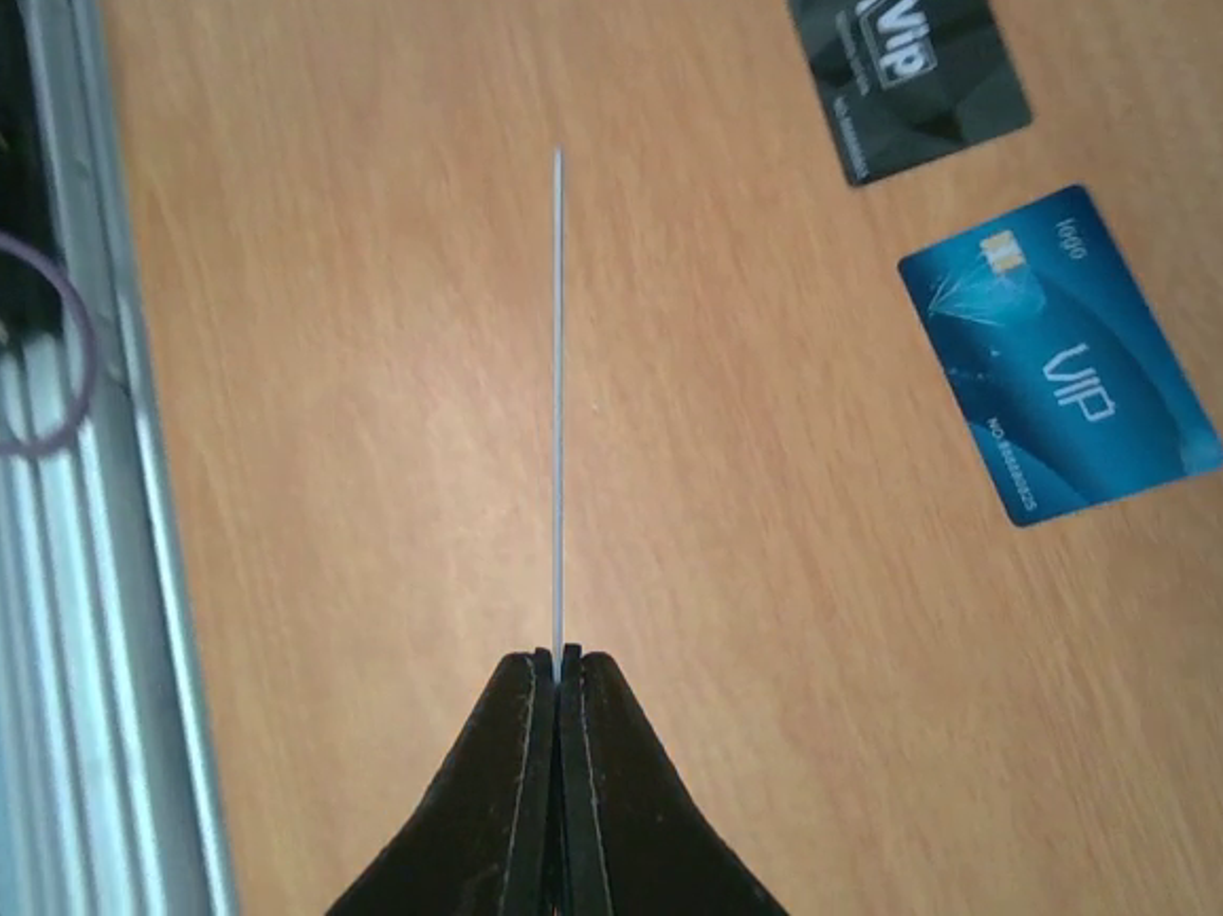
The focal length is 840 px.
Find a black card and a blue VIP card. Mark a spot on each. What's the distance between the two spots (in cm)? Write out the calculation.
Black card: pixel (910, 68), depth ~ 25.4 cm
Blue VIP card: pixel (1075, 398), depth ~ 22.9 cm
Difference in the image plane ~ 10.7 cm
Depth difference = 25.4 - 22.9 = 2.5 cm
Total distance = sqrt(difference in the image plane**2 + depth difference**2) = sqrt(10.7**2 + 2.5**2) = 11.0 cm
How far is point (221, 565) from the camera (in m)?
0.351
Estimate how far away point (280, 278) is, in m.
0.350
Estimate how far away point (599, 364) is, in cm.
28.8
